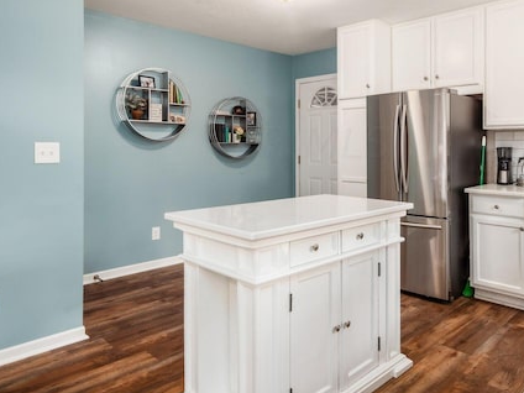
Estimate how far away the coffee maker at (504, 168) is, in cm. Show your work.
Edge pixels: (504, 147), (504, 184)
Actual size ≈ 31.4 cm
Apparent size = 184 - 147 = 37 px
Focal length ≈ 430 px
Depth = focal length * actual size / apparent size = 430 * 31.4 / 37 = 364.9 cm
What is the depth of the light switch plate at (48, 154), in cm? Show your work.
Edge pixels: (33, 153), (60, 153)
Actual size ≈ 15.7 cm
Apparent size = 60 - 33 = 27 px
Depth = focal length * actual size / apparent size = 430 * 15.7 / 27 = 250.0 cm
